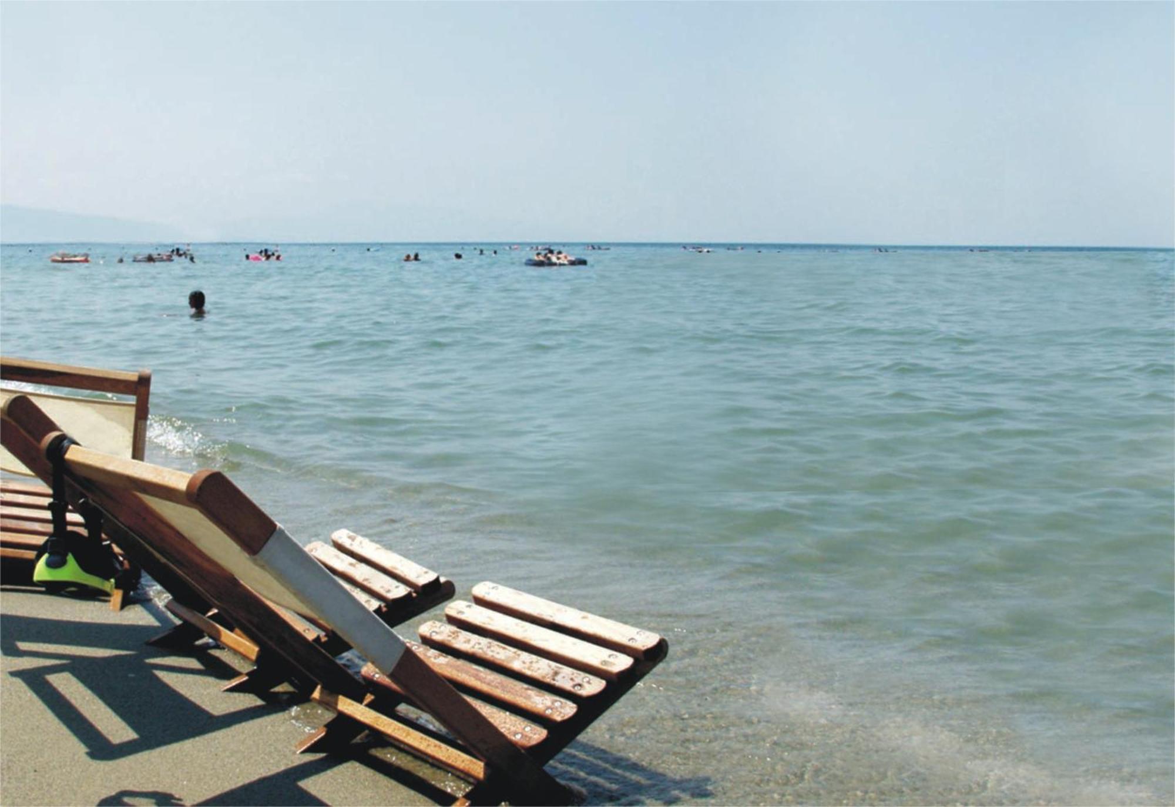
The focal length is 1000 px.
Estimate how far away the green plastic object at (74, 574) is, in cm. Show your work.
Endpoints: (33, 569), (113, 579)
True span ≈ 25.5 cm
Apparent span = sqrt((113 - 33)^2 + (579 - 569)^2) = 81 px
Depth = focal length * true span / apparent span = 1000 * 25.5 / 81 = 314.8 cm
